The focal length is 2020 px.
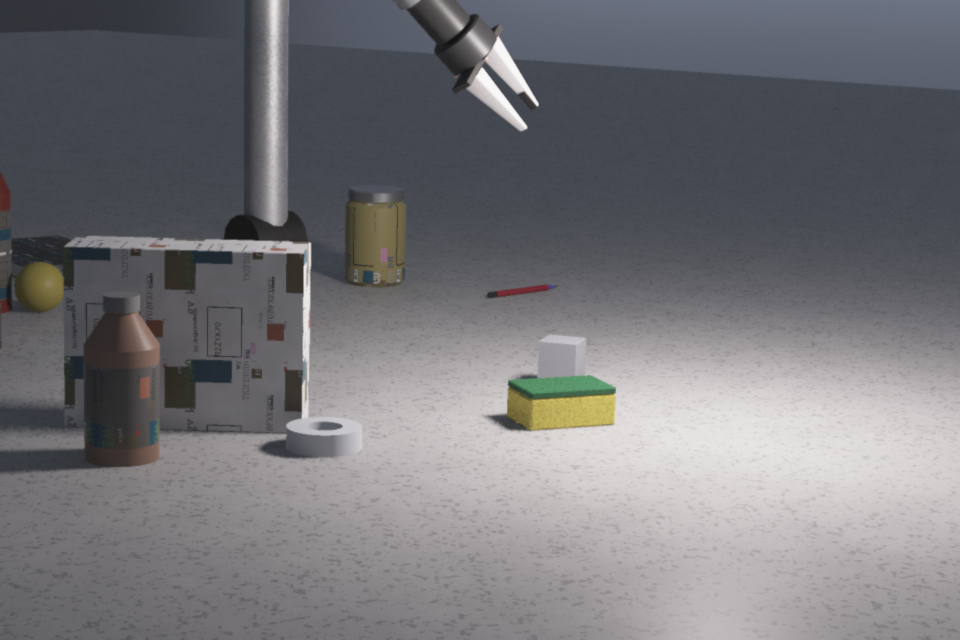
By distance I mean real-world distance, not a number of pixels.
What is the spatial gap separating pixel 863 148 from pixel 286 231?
2.418 metres

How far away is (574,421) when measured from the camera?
5.962ft

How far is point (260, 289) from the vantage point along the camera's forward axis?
1745 mm

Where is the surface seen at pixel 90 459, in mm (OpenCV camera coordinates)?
(-319, 114, 1652)

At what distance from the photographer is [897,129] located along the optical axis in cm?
486.4

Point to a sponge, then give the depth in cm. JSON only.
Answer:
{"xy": [561, 402], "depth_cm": 180.9}

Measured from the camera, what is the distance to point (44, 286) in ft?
7.398

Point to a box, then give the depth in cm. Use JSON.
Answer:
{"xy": [201, 325], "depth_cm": 175.1}

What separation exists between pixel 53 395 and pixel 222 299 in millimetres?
241

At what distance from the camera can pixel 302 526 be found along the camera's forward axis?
1.496 m

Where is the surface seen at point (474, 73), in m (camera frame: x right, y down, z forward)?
(-0.005, -0.230, 1.886)

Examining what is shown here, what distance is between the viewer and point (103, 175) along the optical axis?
3532 millimetres

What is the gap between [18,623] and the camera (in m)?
1.272

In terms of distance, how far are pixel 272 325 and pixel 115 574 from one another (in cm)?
41.9

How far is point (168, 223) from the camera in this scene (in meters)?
2.989

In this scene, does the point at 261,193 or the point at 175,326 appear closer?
the point at 175,326

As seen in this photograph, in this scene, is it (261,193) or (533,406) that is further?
(261,193)

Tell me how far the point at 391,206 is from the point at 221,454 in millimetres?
842

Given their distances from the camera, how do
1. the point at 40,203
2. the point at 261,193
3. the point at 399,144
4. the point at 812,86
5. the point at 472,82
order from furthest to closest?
the point at 812,86 > the point at 399,144 > the point at 40,203 > the point at 261,193 > the point at 472,82
